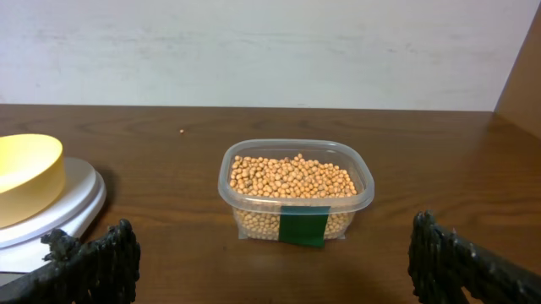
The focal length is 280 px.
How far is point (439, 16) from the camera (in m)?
0.53
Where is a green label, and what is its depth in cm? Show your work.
Location: (303, 219)
Endpoints: (280, 222), (325, 227)
Size in pixels = sqrt((325 - 280)^2 + (227 - 222)^2) = 45 px
Actual size: about 4.5 cm
Distance from the camera = focal length * actual size / size in pixels = 280 * 4.5 / 45 = 28.0 cm
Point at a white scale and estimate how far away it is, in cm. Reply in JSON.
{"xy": [70, 214], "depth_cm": 28.0}
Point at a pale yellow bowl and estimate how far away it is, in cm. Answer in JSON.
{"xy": [40, 148], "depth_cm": 31.5}
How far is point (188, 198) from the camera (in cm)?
35.5
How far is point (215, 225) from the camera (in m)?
0.32
